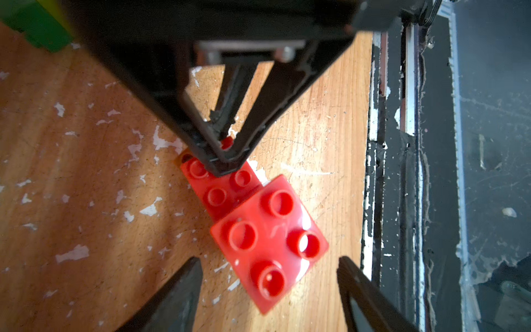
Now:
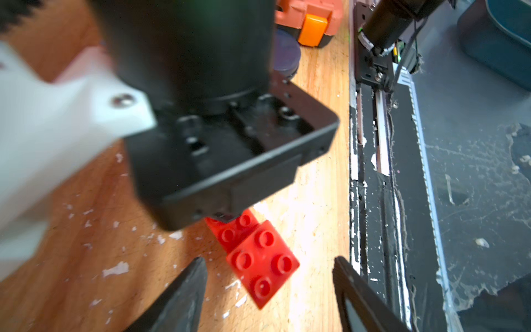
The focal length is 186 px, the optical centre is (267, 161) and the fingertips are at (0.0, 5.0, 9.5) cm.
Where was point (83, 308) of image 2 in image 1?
[35, 300]
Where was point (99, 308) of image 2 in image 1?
[56, 300]
